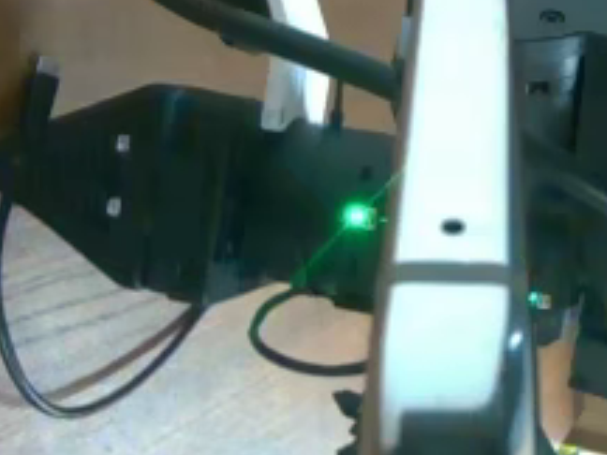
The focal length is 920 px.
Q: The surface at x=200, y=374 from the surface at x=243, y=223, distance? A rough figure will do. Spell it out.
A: Nineteen centimetres.
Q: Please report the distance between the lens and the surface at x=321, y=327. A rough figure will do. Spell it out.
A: Fifty-eight centimetres.
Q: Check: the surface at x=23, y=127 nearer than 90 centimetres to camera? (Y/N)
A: Y.
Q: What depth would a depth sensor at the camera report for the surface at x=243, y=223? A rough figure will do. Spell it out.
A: Thirty centimetres.
